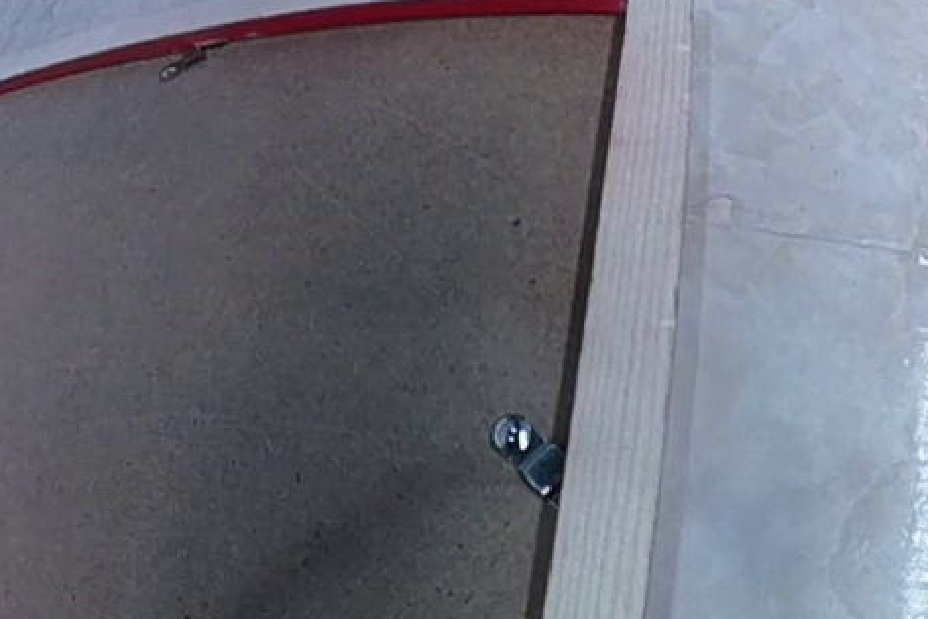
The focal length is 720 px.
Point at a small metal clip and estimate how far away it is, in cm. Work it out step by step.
Pixel: (538, 461)
Edge pixels: (499, 420), (560, 482)
Apparent size = sqrt((560 - 499)^2 + (482 - 420)^2) = 87 px
Physical size: about 1.7 cm
Distance from the camera = focal length * physical size / apparent size = 720 * 1.7 / 87 = 14.1 cm
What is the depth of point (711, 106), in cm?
16.3
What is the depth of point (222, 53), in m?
0.184
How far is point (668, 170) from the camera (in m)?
0.139
